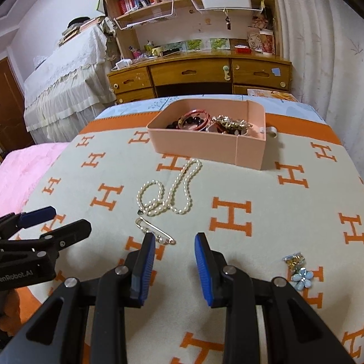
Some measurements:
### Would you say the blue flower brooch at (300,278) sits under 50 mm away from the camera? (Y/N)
N

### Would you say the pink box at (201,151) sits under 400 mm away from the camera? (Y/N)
Y

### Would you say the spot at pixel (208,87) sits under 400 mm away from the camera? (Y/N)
N

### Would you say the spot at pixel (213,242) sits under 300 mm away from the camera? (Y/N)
Y

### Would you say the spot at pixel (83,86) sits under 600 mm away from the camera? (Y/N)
N

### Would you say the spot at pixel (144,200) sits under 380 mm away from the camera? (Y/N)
Y

